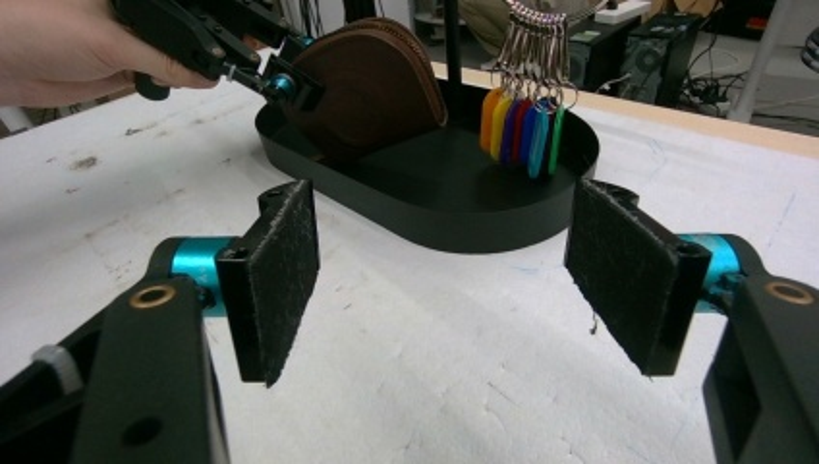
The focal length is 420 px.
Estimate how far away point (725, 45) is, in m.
2.128
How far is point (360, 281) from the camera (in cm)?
23.5
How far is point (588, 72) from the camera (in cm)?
141.7
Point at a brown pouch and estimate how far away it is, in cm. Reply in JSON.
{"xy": [383, 107], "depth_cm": 27.6}
